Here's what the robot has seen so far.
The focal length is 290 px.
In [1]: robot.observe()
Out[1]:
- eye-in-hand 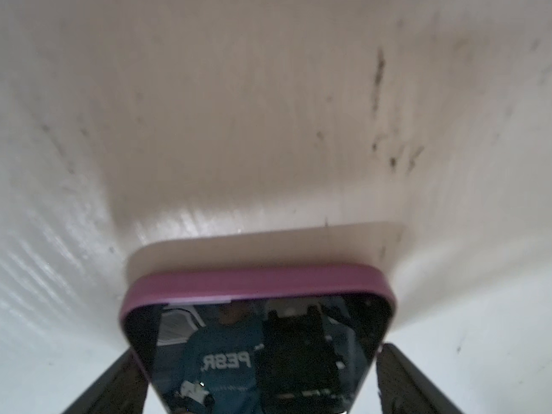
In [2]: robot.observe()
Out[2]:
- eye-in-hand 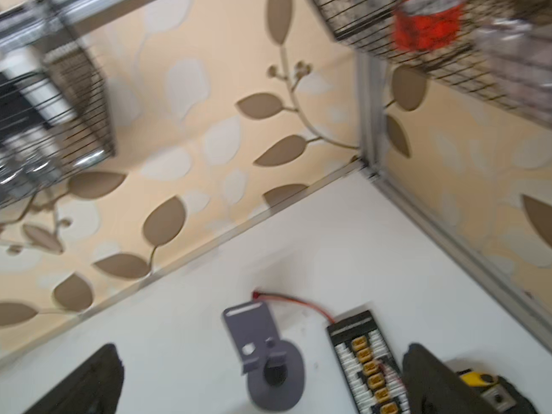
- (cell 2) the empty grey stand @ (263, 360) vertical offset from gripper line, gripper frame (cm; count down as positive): +24.1
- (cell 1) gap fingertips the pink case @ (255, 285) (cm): 4.1
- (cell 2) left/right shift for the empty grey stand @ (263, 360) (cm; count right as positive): +0.4
